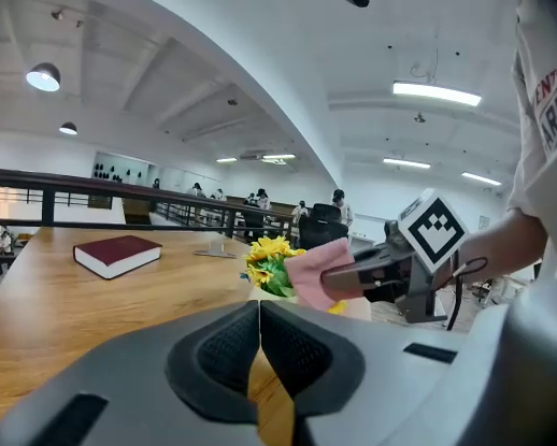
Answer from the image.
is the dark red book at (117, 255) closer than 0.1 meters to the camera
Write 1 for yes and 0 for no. 0
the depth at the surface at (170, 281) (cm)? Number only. 34.7
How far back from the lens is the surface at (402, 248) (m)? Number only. 0.171
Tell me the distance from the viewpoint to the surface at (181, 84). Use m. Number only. 2.519
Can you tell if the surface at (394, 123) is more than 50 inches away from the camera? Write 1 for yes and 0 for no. 1
